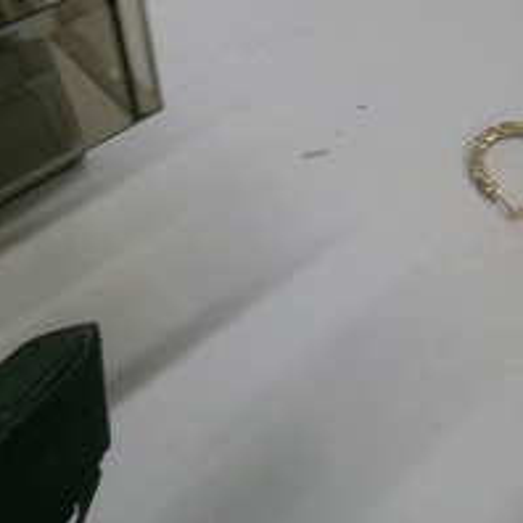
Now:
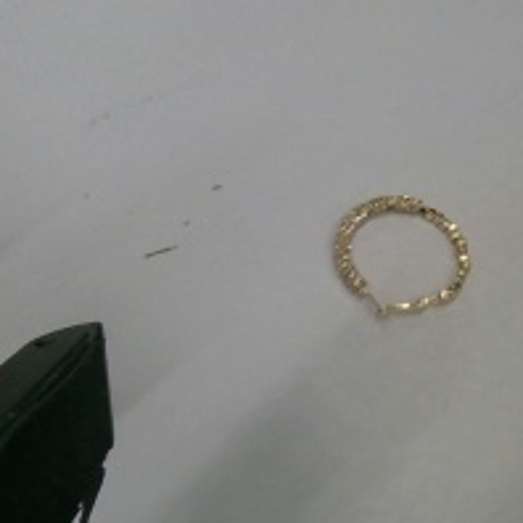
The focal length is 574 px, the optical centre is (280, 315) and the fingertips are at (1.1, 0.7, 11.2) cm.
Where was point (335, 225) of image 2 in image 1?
[469, 142]
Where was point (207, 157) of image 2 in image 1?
[352, 81]
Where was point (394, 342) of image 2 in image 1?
out of view
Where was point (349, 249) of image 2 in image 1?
[483, 162]
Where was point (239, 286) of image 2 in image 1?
[385, 185]
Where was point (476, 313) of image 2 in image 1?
out of view
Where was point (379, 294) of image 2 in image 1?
[510, 200]
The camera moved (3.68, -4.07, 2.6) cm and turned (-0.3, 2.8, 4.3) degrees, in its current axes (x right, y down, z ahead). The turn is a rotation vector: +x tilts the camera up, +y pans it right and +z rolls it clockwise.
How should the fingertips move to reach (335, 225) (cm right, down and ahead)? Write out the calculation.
Same point in image 1: (469, 142)
Lens distortion: small
With the camera's turn undone = (469, 142) rotated by (0.3, -2.8, -4.3) degrees = (425, 129)
Shift in y = 129 - 225 = -96 px
Pixels from centre = 129 - 315 = -186 px
Depth = (focal length · move down - pixels from centre · move ahead) / shift = (574 · (-4.07) - (-186) · 2.6) / (-96) = (-2336.18 - (-483.6)) / (-96) = -1852.58 / (-96) = 19.3 cm
Right of the camera = (x - centre x) · depth / focal length = (335 - 280) · 19.3 / 574 = 1.8 cm
Down from the camera = (y - centre y) · depth / focal length = (225 - 315) · 19.3 / 574 = -3.0 cm
From the fingertips = (right, down, depth) - fingertips = (1.8, -3.0, 19.3) - (1.1, 0.7, 11.2) = (0.7, -3.7, 8.1) cm
Would closing now pinch that exact spot? no
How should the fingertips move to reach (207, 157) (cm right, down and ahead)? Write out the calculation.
Same point in image 1: (352, 81)
Lens distortion: small
With the camera's turn undone = (352, 81) rotated by (0.3, -2.8, -4.3) degrees = (306, 75)
Shift in x = 306 - 207 = 99 px
Pixels from centre = 306 - 280 = 26 px
Depth = (focal length · move right - pixels from centre · move ahead) / shift = (574 · 3.68 - 26 · 2.6) / 99 = (2112.32 - 67.6) / 99 = 2044.72 / 99 = 20.7 cm
Right of the camera = (x - centre x) · depth / focal length = (207 - 280) · 20.7 / 574 = -2.6 cm
Down from the camera = (y - centre y) · depth / focal length = (157 - 315) · 20.7 / 574 = -5.7 cm
From the fingertips = (right, down, depth) - fingertips = (-2.6, -5.7, 20.7) - (1.1, 0.7, 11.2) = (-3.7, -6.4, 9.5) cm
Would closing now pinch that exact spot? no
